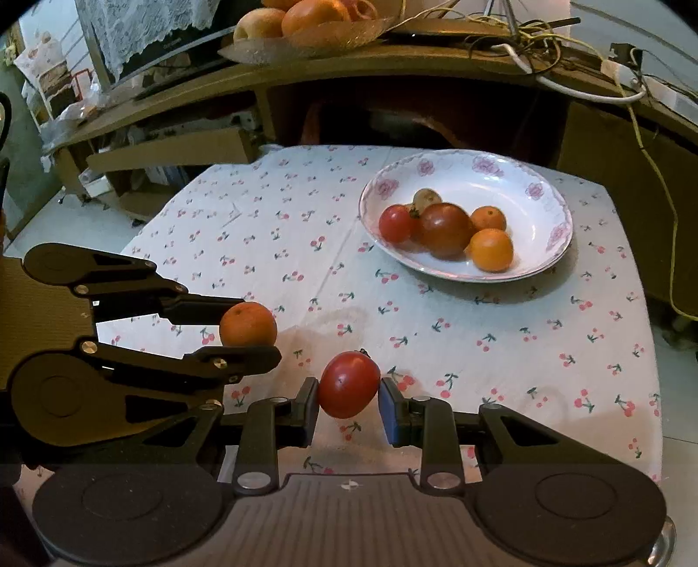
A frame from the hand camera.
> Given the white floral plate located at [529, 211] and the cherry-print cloth located at [502, 349], return the one farther from the camera. Use a full sentence.
As for the white floral plate located at [529, 211] and the cherry-print cloth located at [502, 349], the farther away is the white floral plate.
> For this image, determine the depth of the red tomato located at [348, 384]. (Unit: inches) Use a full sentence.
The red tomato located at [348, 384] lies at roughly 5.2 inches from the camera.
> Quick one: depth of the spot at pixel [226, 361], in inches? Use a full sentence.
From the look of it, the spot at pixel [226, 361] is 5.7 inches from the camera.
